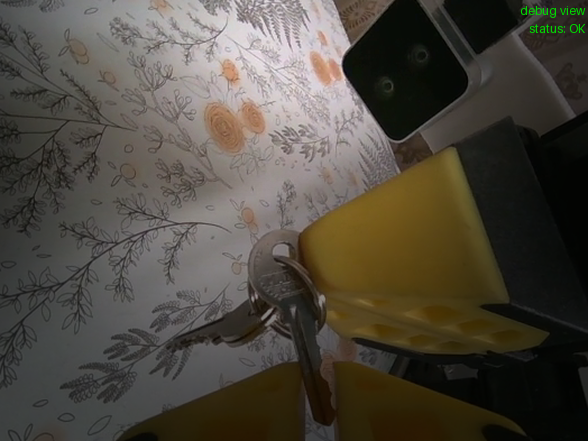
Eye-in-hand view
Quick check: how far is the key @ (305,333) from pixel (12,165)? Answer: 16.4cm
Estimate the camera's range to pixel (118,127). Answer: 23.9cm
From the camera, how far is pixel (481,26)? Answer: 14.4cm
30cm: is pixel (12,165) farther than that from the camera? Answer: No
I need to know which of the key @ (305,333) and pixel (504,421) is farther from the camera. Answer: The key @ (305,333)
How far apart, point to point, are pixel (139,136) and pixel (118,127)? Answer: 1.3cm
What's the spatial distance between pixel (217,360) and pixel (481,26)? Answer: 20.7cm
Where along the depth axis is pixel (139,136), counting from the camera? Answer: 24.9cm
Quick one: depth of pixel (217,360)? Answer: 24.7cm
